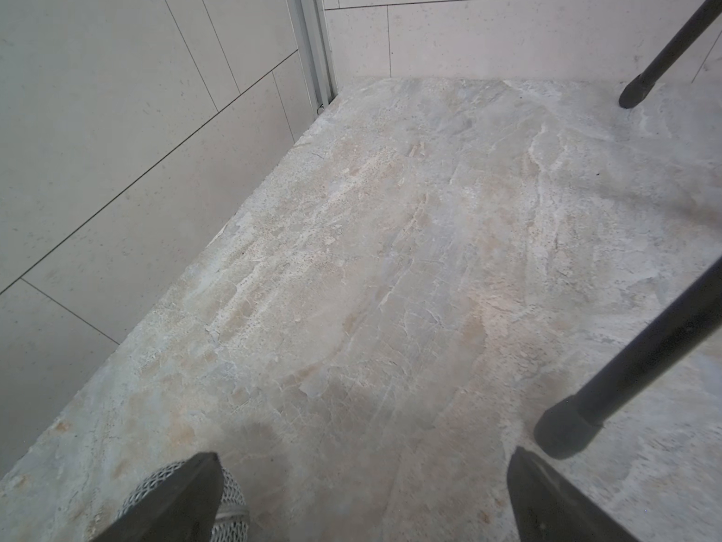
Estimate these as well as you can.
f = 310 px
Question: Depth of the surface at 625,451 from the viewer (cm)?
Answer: It's roughly 13.0 cm from the lens.

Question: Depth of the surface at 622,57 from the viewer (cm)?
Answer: It's roughly 31.1 cm from the lens.

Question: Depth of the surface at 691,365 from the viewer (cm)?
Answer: It's roughly 14.6 cm from the lens.

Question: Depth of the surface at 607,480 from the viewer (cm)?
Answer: It's roughly 12.5 cm from the lens.

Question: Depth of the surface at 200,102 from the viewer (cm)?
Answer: It's roughly 30.3 cm from the lens.

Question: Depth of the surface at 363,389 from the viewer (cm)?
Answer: It's roughly 16.6 cm from the lens.

